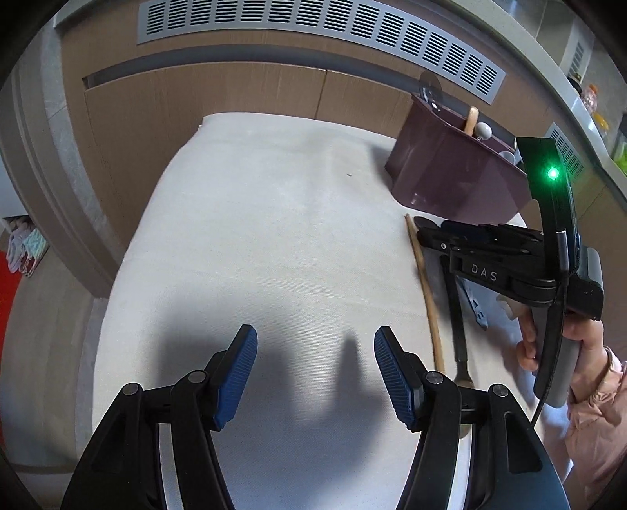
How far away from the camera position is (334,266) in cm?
17.9

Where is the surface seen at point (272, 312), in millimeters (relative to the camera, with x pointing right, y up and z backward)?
(-27, -30, -150)

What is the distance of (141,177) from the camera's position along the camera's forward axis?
37.8 cm

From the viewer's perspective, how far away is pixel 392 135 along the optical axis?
13.88 inches

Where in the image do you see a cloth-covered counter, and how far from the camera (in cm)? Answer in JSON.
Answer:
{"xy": [255, 255], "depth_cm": 17.1}

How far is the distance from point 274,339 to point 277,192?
13.2 cm

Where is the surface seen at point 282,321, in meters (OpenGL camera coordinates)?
(-0.020, -0.035, -0.148)

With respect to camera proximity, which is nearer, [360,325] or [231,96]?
[360,325]

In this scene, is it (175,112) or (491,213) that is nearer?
(491,213)

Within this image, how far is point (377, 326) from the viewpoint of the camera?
0.159m

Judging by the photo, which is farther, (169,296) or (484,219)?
(484,219)

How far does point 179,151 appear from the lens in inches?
9.22

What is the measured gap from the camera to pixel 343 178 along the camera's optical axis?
244mm

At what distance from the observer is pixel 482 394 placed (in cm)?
6.4

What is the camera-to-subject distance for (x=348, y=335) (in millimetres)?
152

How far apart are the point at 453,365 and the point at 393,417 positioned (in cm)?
6.6

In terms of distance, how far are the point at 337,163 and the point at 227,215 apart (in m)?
0.142

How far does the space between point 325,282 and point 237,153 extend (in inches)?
7.01
